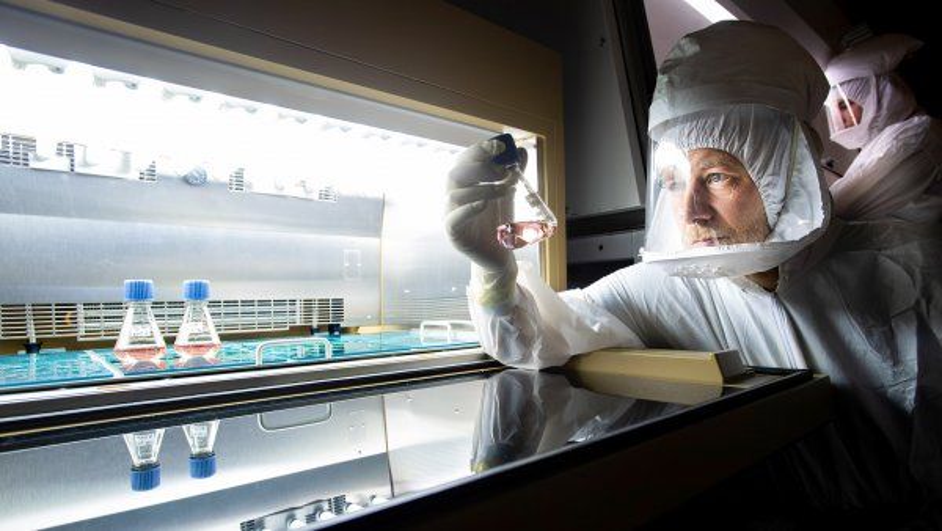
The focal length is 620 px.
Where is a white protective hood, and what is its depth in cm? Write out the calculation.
Location: (746, 128)
Edge pixels: (737, 275), (743, 24)
Apparent size = sqrt((743 - 737)**2 + (275 - 24)**2) = 251 px
Actual size ~ 39.3 cm
Distance = focal length * actual size / apparent size = 620 * 39.3 / 251 = 97.1 cm
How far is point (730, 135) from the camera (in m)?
0.97
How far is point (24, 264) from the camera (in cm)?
88.7
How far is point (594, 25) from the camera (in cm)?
130.5
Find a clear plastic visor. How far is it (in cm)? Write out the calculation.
Location: (702, 201)
Edge pixels: (650, 183), (770, 228)
Apparent size = sqrt((770 - 650)**2 + (228 - 183)**2) = 128 px
Actual size ~ 21.0 cm
Distance = focal length * actual size / apparent size = 620 * 21.0 / 128 = 101.7 cm
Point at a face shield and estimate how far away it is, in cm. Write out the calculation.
Location: (732, 192)
Edge pixels: (642, 250), (807, 145)
Apparent size = sqrt((807 - 642)**2 + (250 - 145)**2) = 196 px
Actual size ~ 31.5 cm
Distance = focal length * actual size / apparent size = 620 * 31.5 / 196 = 99.6 cm
